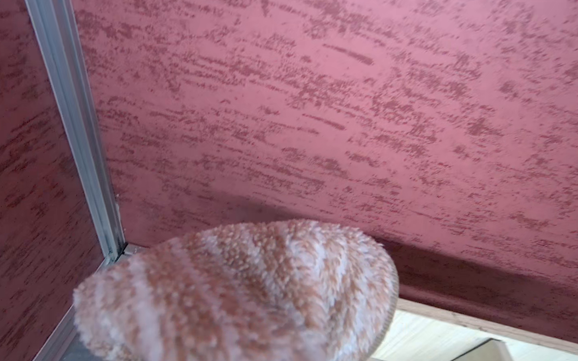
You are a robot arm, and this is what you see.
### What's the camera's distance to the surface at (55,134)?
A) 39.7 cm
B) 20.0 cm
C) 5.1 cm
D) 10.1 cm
A) 39.7 cm

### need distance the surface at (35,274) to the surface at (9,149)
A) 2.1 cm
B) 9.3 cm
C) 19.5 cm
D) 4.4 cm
C) 19.5 cm

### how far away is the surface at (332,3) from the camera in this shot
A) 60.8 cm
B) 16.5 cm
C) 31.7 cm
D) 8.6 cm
C) 31.7 cm

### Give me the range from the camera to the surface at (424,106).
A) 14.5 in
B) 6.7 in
A) 14.5 in

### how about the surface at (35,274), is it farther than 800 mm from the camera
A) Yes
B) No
B) No

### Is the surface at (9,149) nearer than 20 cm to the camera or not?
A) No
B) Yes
A) No

